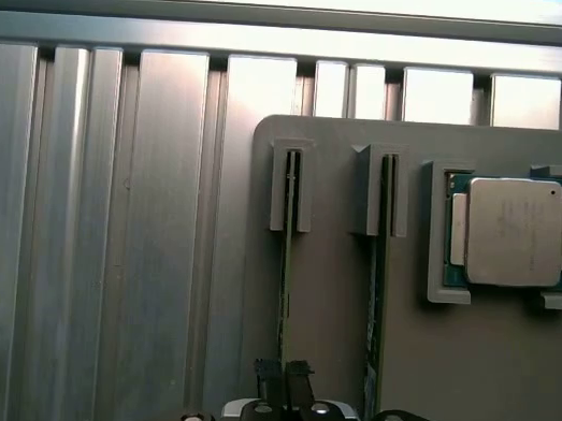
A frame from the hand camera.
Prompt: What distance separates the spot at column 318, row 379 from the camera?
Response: Approx. 18.0cm.

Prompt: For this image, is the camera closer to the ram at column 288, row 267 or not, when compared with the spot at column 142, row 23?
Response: Yes.

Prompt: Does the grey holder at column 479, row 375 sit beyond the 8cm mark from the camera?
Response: Yes.

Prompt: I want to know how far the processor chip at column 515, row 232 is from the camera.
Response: Approx. 17.1cm.

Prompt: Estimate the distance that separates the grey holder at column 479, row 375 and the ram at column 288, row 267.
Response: Approx. 9.7cm.

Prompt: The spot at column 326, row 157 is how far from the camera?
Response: Approx. 18.4cm.

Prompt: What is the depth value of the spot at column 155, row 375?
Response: Approx. 18.5cm.

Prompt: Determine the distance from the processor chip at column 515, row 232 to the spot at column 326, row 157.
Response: Approx. 8.1cm.

